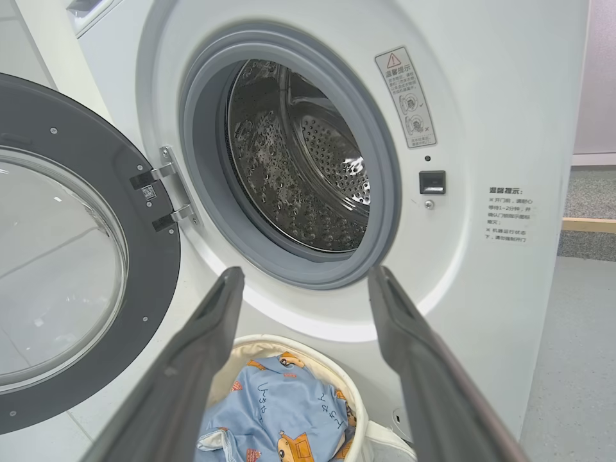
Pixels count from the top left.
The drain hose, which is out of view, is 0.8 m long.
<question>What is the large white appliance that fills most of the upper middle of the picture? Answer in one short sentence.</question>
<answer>It is a front-loading washing machine.</answer>
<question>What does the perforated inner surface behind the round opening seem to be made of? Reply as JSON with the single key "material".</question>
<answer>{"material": "metal"}</answer>
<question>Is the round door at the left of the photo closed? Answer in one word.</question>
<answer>No</answer>
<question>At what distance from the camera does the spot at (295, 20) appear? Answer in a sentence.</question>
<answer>Its depth is about 286 millimetres.</answer>
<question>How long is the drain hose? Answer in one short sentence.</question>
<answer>The drain hose is 0.8 m long.</answer>
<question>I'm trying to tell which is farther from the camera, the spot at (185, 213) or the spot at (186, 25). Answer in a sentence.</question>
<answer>The spot at (185, 213) is farther.</answer>
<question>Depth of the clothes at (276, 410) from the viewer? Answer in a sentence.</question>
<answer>It's about 443 millimetres away.</answer>
